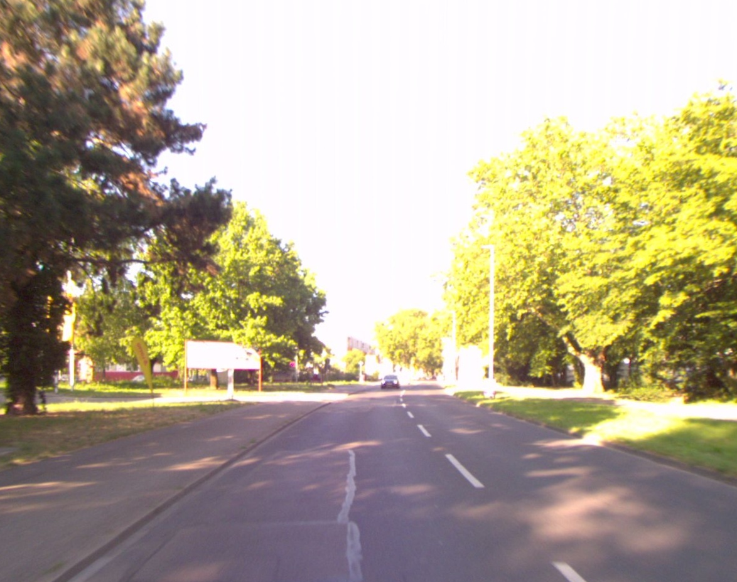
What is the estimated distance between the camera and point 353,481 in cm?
813

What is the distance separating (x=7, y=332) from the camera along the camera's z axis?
14854mm

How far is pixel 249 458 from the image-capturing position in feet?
35.3

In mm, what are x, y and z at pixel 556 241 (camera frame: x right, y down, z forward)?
(11030, -2687, 35374)

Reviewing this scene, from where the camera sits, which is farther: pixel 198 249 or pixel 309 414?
pixel 309 414

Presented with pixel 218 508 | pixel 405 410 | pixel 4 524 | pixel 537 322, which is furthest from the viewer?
pixel 537 322

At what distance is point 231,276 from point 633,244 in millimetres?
21680

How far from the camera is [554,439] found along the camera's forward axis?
12.3 m

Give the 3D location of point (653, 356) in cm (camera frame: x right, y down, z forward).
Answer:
(1483, 360, 3050)

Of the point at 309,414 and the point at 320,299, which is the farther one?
the point at 320,299

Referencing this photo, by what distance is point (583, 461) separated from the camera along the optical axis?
373 inches

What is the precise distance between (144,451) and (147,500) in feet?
14.3

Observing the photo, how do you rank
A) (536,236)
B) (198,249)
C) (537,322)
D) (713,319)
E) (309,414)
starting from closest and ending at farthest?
(198,249) < (309,414) < (713,319) < (536,236) < (537,322)

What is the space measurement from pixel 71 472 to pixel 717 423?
14278 millimetres

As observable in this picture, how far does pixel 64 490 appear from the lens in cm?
727

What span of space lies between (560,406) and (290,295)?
24097mm

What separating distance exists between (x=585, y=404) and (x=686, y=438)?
9.44m

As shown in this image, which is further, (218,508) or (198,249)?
(198,249)

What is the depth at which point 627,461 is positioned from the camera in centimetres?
966

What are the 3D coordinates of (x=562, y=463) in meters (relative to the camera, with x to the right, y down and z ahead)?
(3.14, 2.83, 9.13)

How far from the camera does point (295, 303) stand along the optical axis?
153ft

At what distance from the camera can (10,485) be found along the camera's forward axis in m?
7.34

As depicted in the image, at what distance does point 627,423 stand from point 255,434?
30.4ft
